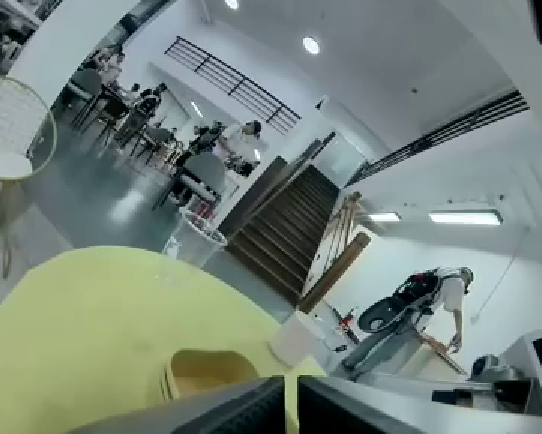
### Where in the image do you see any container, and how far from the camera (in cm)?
[207, 370], 19.6 cm

